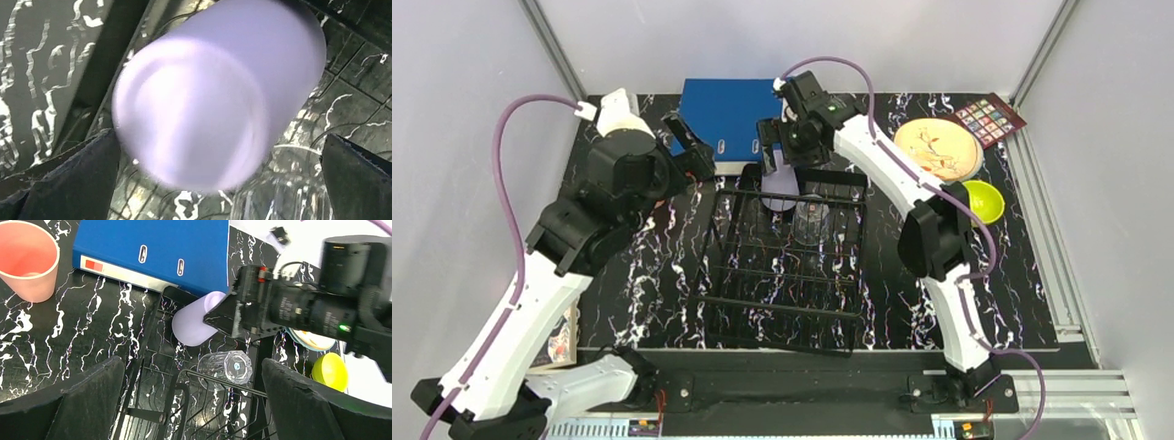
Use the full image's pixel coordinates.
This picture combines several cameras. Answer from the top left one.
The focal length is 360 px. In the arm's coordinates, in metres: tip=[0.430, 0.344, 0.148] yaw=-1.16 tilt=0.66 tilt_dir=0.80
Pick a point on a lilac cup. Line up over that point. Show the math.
Lilac cup: pixel (213, 102)
Spot straight below the gripper: (217, 138)
Offset right in the image ≈ 0.007 m
Offset up in the image ≈ 0.023 m
Image right, in the arm's axes = (cos(yaw), sin(yaw)) = (cos(-1.16), sin(-1.16)) = (0.399, -0.917)
Image up, in the arm's axes = (-sin(yaw), cos(yaw)) = (0.917, 0.399)
Move = offset right × image right + offset up × image up = 0.007 × (0.399, -0.917) + 0.023 × (0.917, 0.399) = (0.024, 0.003) m
New position = tip + move = (0.430, 0.344) + (0.024, 0.003) = (0.454, 0.347) m
Length of the move = √(0.024² + 0.003²) = 0.024 m
Lined up already (within 0.02 m)? 0.024 ≥ 0.02, so no
